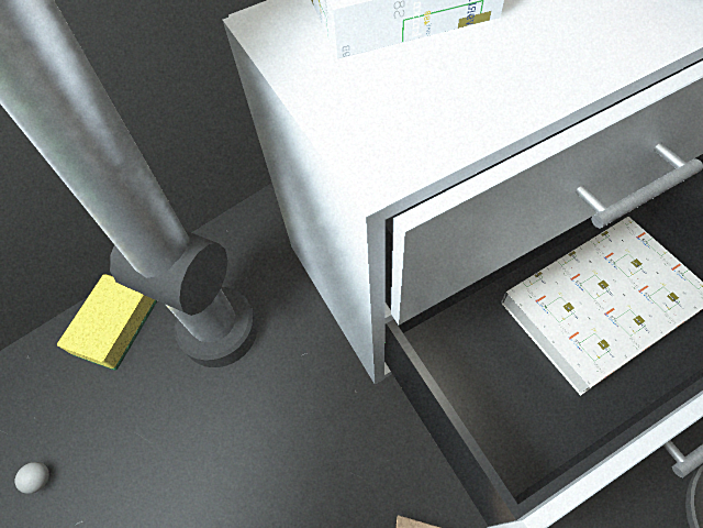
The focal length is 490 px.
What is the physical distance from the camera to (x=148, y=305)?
61.8 cm

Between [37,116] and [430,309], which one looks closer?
[37,116]

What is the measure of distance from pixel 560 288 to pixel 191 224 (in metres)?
0.790

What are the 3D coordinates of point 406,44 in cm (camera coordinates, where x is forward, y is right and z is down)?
(35.3, 4.0, -15.7)

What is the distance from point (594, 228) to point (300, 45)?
45.9 cm

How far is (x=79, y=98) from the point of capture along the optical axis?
0.928 ft

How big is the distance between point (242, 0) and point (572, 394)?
0.749 meters

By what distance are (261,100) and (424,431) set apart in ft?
1.231

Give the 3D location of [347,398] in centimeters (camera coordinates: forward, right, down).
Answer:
(55.8, -0.4, 15.2)

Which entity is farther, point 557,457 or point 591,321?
point 591,321

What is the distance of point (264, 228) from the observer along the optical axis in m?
0.683

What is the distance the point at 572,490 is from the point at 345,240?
0.246 metres

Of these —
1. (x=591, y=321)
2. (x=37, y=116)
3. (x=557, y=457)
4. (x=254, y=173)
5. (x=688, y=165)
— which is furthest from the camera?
(x=254, y=173)

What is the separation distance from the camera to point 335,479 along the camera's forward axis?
1.697ft

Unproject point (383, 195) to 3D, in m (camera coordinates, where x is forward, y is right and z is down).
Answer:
(0.287, 0.019, -0.040)

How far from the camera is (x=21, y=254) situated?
0.858 m

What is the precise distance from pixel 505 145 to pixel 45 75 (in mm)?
261

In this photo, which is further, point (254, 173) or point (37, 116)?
point (254, 173)

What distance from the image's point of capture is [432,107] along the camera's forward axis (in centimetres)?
32.0

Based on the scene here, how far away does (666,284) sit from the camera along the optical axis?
0.557m

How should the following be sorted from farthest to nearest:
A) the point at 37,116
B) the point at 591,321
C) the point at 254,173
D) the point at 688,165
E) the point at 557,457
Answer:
the point at 254,173 > the point at 591,321 > the point at 557,457 > the point at 688,165 > the point at 37,116

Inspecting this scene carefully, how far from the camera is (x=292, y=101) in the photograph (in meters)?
0.329

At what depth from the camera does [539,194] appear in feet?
1.158
